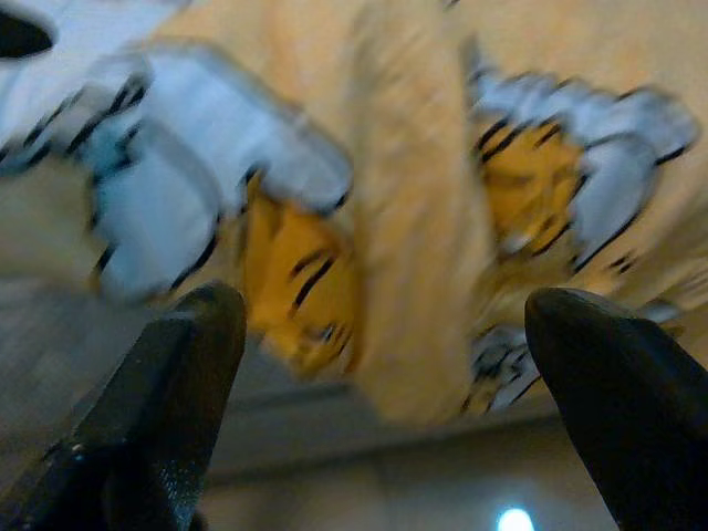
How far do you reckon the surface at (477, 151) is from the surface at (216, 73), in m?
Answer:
Estimated: 0.19 metres.
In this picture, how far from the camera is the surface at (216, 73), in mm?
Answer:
Depth: 317 millimetres.
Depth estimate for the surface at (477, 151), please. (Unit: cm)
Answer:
Depth: 32 centimetres.
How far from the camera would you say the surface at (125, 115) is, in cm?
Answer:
30 centimetres or so.
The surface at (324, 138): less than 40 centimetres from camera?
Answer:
Yes
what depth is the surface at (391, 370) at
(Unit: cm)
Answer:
Looks like 40 centimetres.
